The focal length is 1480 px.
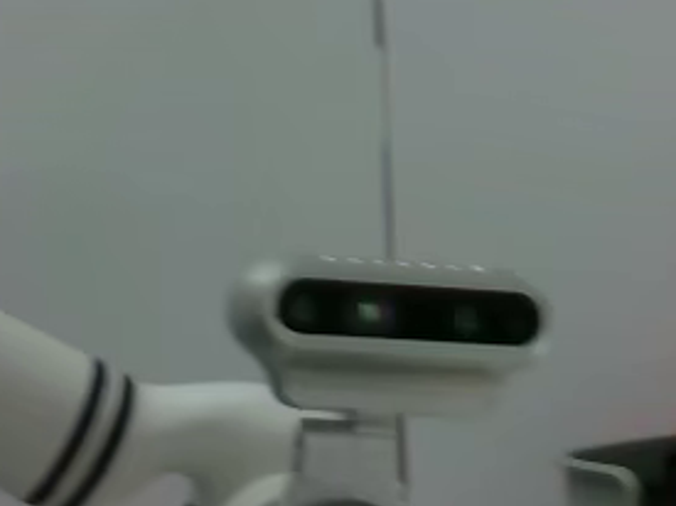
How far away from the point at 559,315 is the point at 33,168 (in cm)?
30.2

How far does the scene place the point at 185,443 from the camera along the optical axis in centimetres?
51.9

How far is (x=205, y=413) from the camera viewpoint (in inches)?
20.52

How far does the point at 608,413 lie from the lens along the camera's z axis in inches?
32.90

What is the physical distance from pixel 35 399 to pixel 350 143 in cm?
36.1

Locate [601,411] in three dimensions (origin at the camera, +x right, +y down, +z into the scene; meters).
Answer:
(0.146, 0.088, 0.835)

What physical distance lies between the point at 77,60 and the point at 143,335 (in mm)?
156

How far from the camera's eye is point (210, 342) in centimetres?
82.4

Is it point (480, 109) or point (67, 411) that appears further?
point (480, 109)

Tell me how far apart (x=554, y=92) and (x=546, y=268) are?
9.9 cm

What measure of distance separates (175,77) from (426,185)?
0.497 feet

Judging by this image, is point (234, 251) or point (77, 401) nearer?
point (77, 401)

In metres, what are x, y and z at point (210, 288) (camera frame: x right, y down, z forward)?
(-0.071, 0.020, 0.820)

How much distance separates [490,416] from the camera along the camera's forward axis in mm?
835

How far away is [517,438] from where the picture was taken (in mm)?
834

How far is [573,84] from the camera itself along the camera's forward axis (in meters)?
0.830

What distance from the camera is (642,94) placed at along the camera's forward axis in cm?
83.2

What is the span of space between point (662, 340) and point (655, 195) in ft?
0.266

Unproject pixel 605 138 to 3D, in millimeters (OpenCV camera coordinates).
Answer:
(150, -64, 832)

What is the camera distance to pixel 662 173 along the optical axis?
83.3cm
